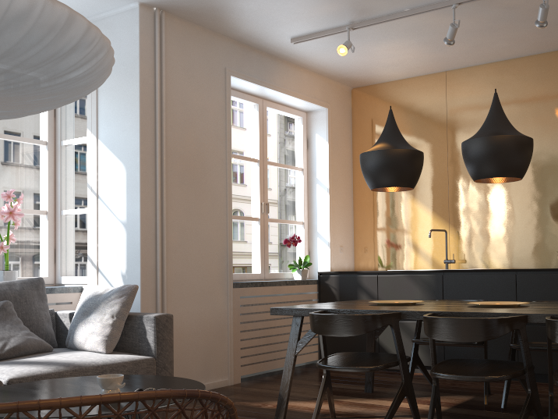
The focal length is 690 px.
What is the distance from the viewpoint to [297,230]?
94.0ft

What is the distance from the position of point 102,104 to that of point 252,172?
24239 mm

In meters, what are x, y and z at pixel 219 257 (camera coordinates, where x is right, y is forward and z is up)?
(-0.47, 5.46, -0.38)

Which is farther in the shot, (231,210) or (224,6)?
(231,210)

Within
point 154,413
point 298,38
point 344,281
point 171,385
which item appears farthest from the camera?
point 344,281

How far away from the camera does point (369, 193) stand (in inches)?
276

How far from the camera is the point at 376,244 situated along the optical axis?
6.92 metres

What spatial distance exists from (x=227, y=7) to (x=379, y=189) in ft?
5.74

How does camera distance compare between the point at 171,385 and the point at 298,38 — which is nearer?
the point at 171,385

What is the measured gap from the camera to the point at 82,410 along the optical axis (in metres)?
2.18

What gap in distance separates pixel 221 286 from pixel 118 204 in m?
1.05

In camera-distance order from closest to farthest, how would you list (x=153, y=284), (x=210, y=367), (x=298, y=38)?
(x=153, y=284)
(x=210, y=367)
(x=298, y=38)

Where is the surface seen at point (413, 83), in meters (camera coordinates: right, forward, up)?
(1.33, 6.79, 1.24)

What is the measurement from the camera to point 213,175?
547 cm

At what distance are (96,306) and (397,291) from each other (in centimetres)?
275

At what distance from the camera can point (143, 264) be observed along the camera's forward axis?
484 cm

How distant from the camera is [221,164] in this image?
5552 millimetres

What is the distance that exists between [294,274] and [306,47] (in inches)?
80.5

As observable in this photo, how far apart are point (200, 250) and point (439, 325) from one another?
249 centimetres

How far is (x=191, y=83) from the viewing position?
5.34m

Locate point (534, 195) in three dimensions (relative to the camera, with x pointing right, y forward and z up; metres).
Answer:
(2.26, 5.98, 0.13)

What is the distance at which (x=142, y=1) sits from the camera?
196 inches

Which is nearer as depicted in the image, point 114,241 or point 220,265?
point 114,241
